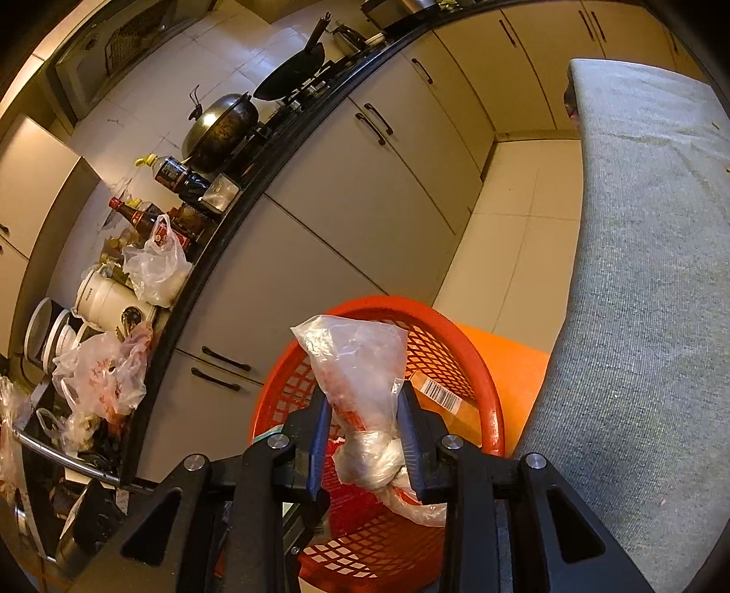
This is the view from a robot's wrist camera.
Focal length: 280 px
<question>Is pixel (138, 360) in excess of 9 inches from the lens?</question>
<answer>Yes</answer>
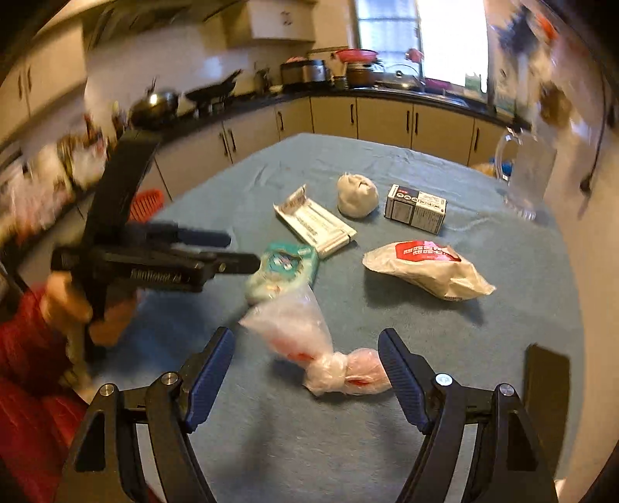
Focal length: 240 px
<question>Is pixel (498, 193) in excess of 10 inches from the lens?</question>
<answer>Yes</answer>
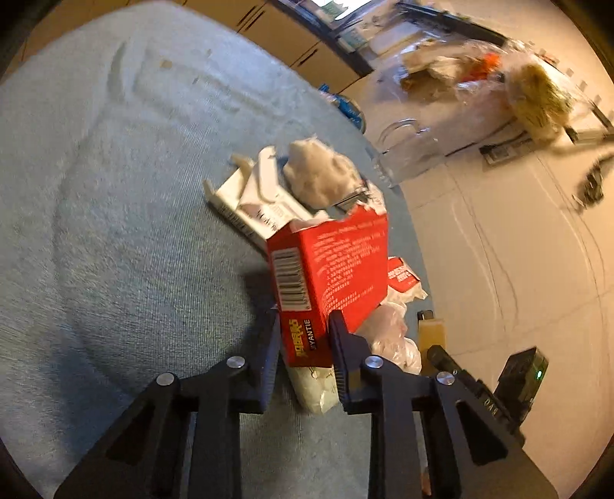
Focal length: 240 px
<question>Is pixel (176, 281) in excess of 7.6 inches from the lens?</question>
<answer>No</answer>
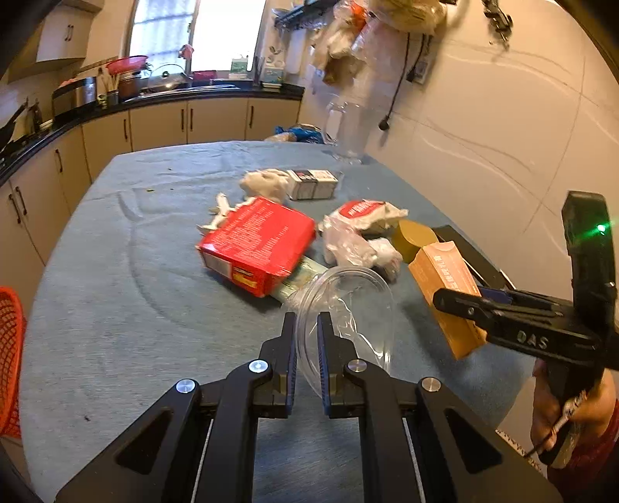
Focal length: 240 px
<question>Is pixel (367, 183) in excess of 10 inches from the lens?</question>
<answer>Yes</answer>
